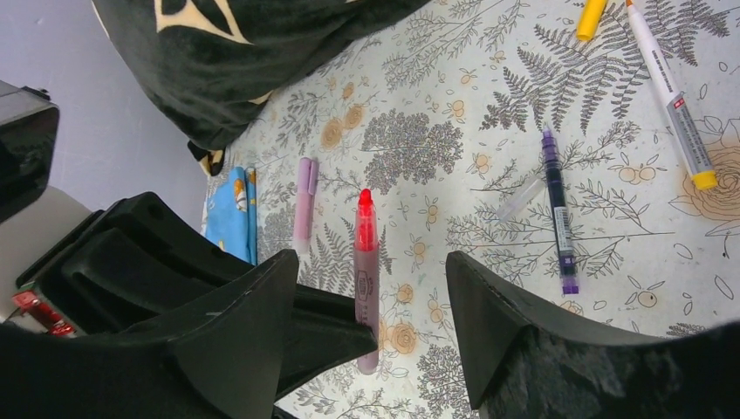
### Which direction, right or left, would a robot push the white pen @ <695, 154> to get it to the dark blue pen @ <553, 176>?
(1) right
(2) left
2

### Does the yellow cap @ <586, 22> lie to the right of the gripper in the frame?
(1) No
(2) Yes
2

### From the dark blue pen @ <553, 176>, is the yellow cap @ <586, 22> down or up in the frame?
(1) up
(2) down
1

